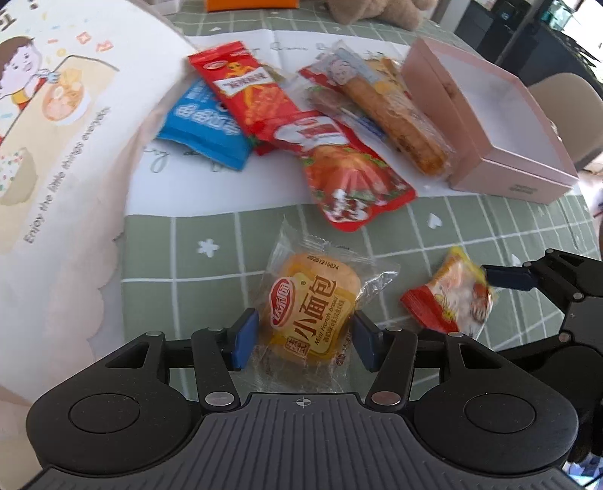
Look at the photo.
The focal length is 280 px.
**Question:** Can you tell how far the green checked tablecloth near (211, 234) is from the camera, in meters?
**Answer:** 0.194 meters from the camera.

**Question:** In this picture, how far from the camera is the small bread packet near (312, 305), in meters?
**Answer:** About 0.134 meters from the camera.

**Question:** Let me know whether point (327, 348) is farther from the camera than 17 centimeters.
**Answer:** Nope

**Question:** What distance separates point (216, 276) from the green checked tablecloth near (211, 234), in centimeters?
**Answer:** Best guess: 3.2 centimeters.

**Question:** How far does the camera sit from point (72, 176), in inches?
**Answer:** Its depth is about 5.7 inches.

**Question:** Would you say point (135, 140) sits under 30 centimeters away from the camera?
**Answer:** Yep

